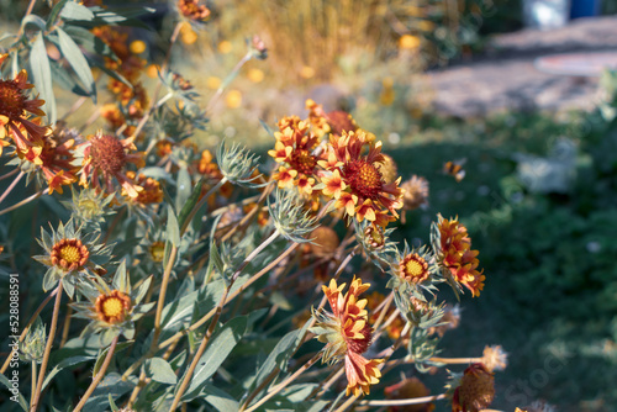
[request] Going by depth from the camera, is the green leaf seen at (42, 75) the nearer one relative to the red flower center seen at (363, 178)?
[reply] No.
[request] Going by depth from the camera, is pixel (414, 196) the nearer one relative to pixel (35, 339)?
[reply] No.
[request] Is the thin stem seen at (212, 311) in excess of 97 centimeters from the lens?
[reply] No.
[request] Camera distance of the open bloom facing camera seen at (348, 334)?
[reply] 45.0 centimeters.
